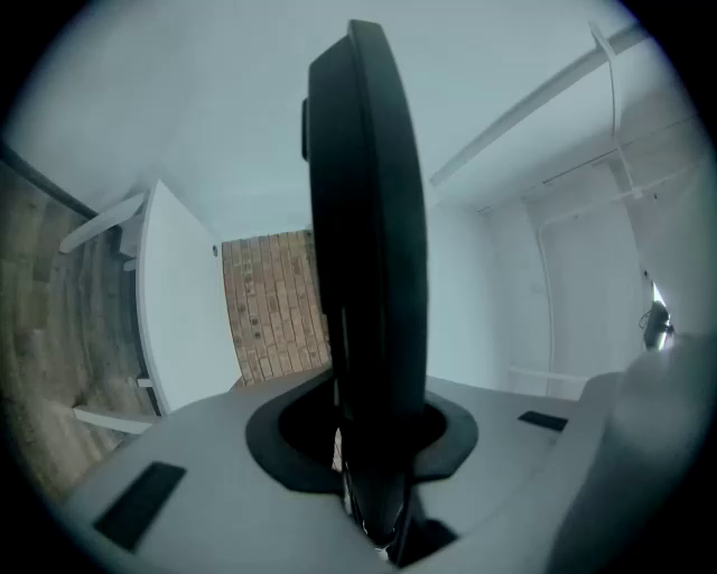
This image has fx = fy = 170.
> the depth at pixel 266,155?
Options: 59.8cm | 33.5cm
59.8cm
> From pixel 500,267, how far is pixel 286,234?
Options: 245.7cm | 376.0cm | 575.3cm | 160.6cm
245.7cm
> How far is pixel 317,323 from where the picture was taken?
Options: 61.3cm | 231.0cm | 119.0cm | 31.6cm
119.0cm
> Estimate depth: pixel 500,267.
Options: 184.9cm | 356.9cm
184.9cm
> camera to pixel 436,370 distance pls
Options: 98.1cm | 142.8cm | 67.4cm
142.8cm
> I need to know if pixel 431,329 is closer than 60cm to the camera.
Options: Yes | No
No
